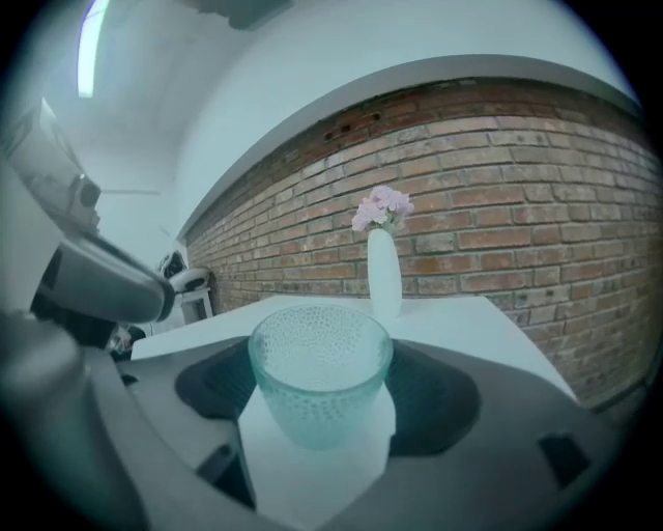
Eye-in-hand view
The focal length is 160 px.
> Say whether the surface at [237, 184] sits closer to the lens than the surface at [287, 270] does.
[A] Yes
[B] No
[B] No
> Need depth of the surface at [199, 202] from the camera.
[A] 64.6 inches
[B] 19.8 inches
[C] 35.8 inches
[C] 35.8 inches
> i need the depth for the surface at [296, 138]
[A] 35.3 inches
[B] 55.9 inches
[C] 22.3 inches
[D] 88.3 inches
[C] 22.3 inches
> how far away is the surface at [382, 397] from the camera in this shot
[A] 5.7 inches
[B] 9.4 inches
[A] 5.7 inches
